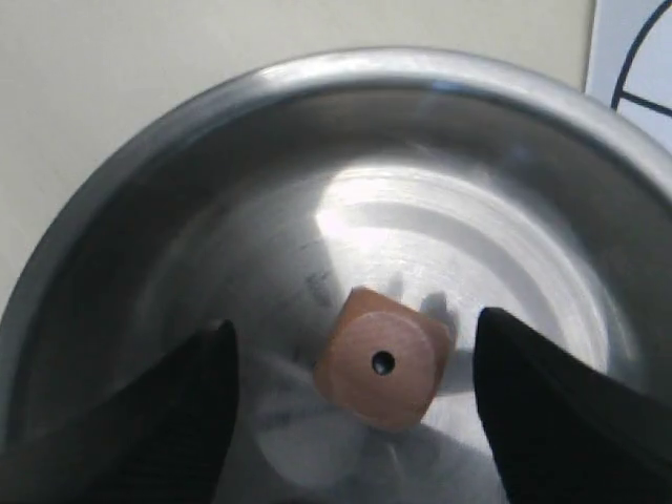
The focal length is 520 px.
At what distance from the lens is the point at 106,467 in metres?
0.061

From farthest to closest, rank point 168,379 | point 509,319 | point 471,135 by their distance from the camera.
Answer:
point 471,135 > point 509,319 > point 168,379

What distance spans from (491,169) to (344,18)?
0.218 ft

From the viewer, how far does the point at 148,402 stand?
0.080m

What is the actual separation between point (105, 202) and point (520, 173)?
0.108 meters

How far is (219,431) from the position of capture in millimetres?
105

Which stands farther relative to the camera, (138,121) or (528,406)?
(138,121)

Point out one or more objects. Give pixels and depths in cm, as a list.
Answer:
- die (383, 360): 12.5 cm
- steel bowl (348, 64): 11.8 cm

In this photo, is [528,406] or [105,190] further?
[105,190]

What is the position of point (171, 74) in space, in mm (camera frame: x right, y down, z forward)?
(-52, -50, 165)

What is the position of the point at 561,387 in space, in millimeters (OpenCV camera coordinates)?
(35, 24, 80)

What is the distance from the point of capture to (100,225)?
0.395 ft

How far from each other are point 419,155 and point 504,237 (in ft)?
0.119

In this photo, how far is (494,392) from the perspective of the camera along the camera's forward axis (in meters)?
0.107

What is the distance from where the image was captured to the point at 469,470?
6.12 inches

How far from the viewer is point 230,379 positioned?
0.113 metres

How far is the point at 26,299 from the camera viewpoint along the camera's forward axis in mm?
115

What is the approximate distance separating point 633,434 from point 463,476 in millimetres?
102
